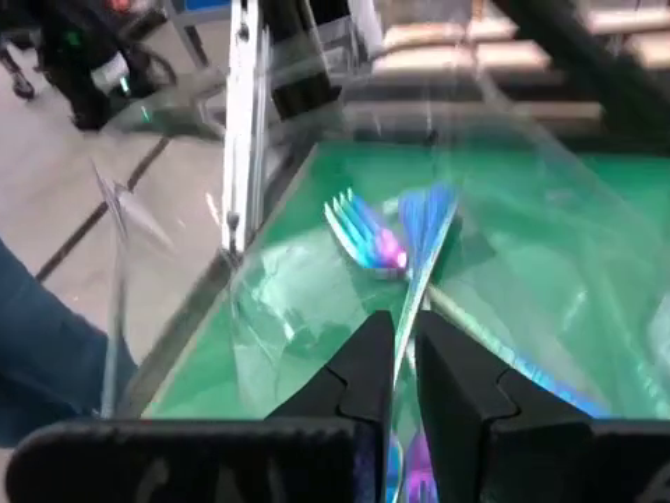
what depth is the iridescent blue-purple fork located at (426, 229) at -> 9.6 inches or so.
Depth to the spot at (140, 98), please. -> Looks like 17.6 inches.
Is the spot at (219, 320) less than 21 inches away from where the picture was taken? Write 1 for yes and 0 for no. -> 1
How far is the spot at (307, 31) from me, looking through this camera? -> I'd say 10.9 inches.
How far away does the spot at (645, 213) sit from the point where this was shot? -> I'd estimate 8.7 inches.
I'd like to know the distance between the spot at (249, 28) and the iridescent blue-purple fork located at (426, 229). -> They're about 6.3 inches apart.
